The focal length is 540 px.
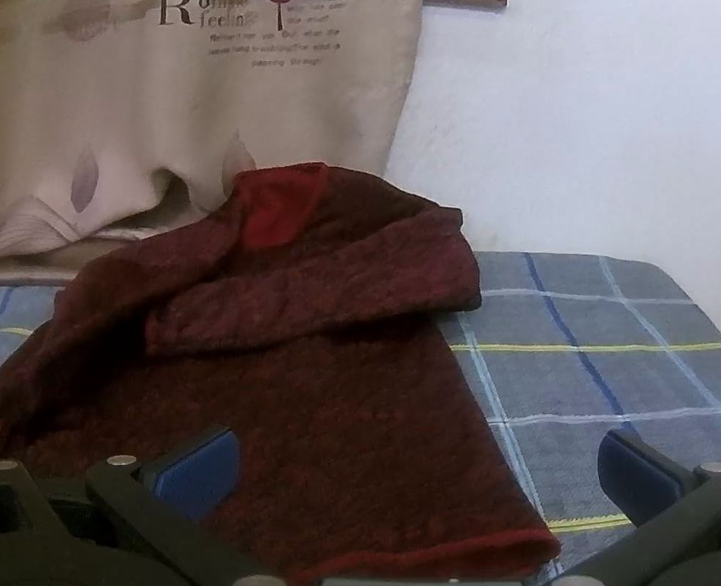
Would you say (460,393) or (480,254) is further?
(480,254)

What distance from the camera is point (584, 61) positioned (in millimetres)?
564

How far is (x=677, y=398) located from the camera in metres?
0.403

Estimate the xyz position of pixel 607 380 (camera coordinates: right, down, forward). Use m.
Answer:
(0.213, 0.075, 0.431)

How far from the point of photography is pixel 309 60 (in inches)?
23.03

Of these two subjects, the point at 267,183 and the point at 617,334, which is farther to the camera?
the point at 267,183

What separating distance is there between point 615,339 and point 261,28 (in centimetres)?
52.2

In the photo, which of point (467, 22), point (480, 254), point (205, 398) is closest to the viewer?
point (205, 398)

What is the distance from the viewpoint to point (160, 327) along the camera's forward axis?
427 millimetres

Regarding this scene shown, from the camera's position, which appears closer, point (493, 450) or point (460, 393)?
point (493, 450)

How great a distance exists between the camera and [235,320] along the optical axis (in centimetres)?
44.8

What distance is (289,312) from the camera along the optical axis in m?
0.462

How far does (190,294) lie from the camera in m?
0.470

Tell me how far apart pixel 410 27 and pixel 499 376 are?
15.53 inches

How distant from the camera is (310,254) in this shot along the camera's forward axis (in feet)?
1.900

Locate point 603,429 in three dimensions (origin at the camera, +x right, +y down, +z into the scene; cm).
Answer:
(18.2, 10.3, 37.1)

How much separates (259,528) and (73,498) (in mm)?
213

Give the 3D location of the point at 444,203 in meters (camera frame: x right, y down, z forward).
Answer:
(0.101, -0.110, 0.652)

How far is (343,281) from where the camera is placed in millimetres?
506

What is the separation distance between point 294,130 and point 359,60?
115 millimetres

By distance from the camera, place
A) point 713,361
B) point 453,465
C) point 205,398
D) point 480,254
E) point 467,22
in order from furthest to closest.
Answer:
point 480,254, point 467,22, point 713,361, point 205,398, point 453,465

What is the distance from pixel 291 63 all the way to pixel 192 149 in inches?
5.96

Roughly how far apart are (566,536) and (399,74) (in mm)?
502
